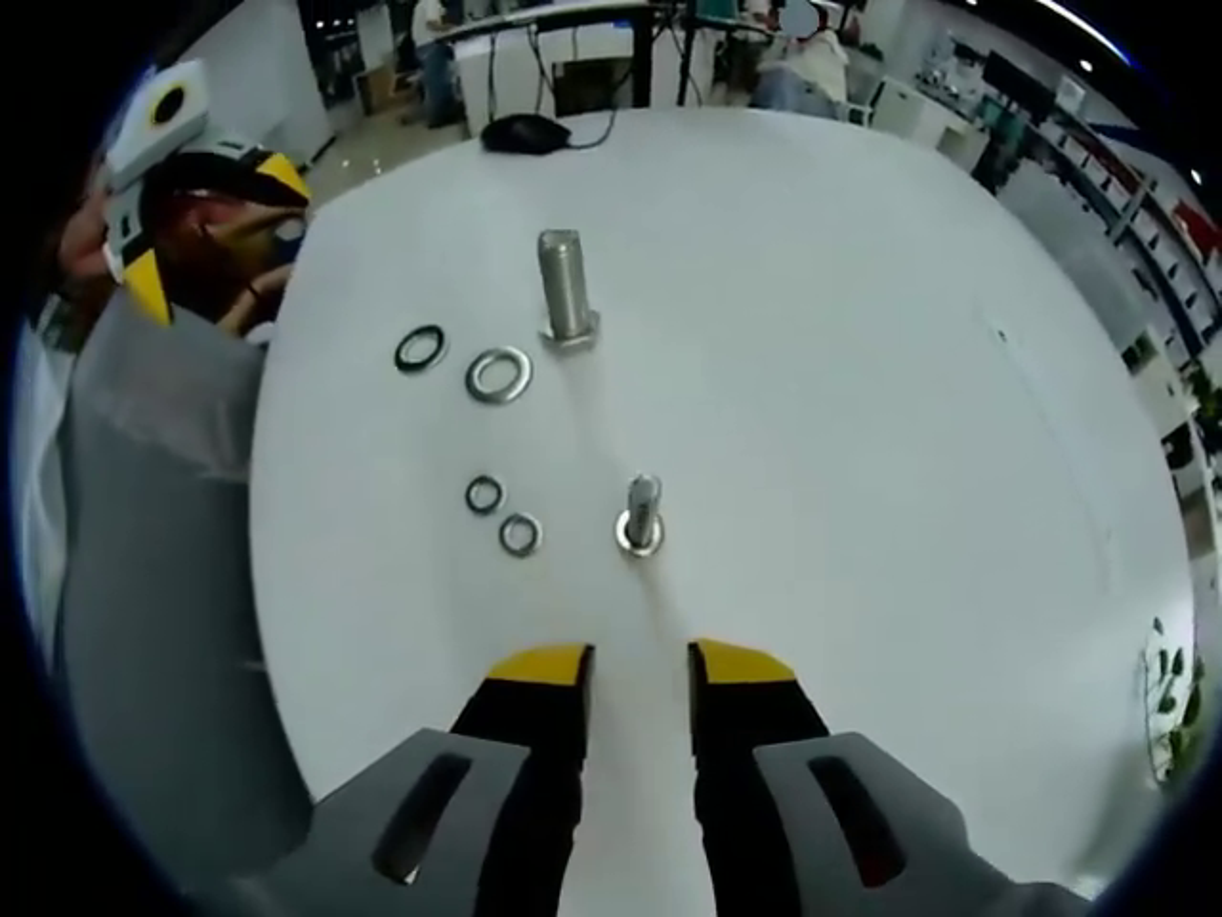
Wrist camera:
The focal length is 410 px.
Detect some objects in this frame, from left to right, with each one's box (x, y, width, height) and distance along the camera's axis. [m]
- metal washer: [466, 346, 67, 59]; 0.195 m
- black computer mouse: [481, 113, 90, 42]; 0.306 m
- silver metal bolt: [538, 229, 62, 121]; 0.190 m
- silver metal bolt: [615, 476, 49, 82]; 0.148 m

